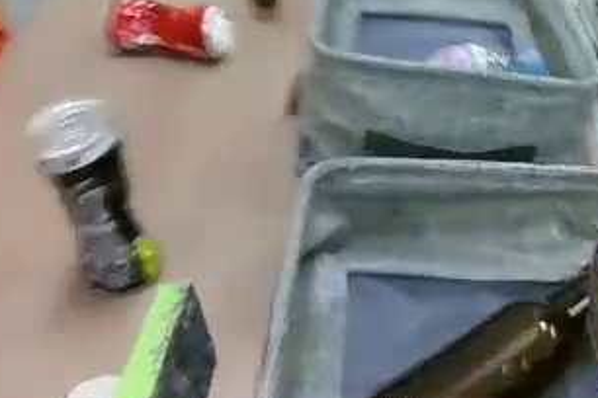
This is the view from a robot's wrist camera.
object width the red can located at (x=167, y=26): 2.0 in
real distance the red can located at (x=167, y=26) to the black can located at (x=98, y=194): 12.1 in
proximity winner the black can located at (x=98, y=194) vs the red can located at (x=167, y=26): The black can
